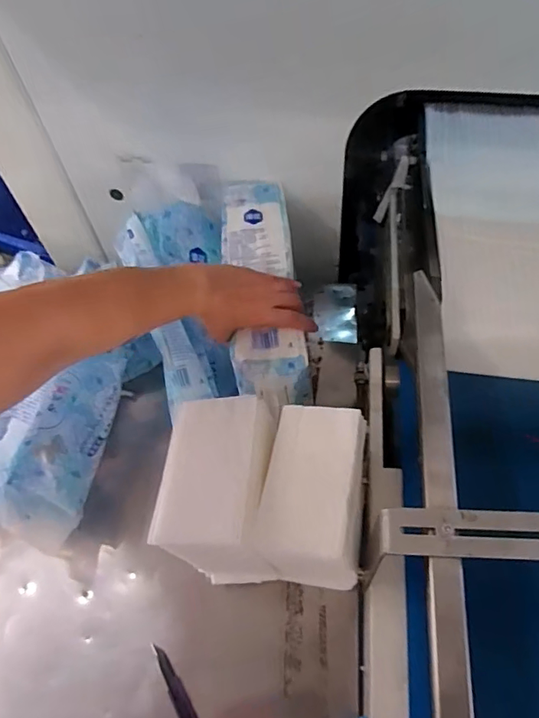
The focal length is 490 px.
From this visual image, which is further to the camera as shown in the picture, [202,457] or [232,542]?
[202,457]

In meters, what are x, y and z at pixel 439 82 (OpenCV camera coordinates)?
(0.208, -0.315, 0.625)

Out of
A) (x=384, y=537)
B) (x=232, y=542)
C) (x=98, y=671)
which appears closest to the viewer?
(x=384, y=537)

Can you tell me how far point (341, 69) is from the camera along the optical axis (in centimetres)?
63.8

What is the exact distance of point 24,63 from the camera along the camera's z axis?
2.283 ft

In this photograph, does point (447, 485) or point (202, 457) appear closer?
point (447, 485)

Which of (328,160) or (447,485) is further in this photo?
(328,160)

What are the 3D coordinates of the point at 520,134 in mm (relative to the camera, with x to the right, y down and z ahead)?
(394, -334, 787)

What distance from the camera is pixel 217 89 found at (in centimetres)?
69.6

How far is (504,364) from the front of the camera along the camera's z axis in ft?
1.997

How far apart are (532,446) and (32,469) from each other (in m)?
0.604

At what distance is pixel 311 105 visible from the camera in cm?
68.1

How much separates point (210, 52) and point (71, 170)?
26.9 cm

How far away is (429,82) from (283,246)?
0.254 meters

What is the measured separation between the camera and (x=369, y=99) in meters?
0.653

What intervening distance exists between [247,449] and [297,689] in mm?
289

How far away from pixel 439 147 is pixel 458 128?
0.061 m

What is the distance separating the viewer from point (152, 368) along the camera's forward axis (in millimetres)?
790

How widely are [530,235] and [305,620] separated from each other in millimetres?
583

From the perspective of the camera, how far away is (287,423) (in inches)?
19.99

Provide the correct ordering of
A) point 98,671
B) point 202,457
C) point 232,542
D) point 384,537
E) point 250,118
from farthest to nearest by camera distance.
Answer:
point 250,118
point 98,671
point 202,457
point 232,542
point 384,537

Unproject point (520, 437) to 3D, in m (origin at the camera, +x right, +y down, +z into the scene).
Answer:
(0.317, 0.102, 0.570)

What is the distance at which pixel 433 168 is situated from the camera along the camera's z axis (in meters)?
0.759
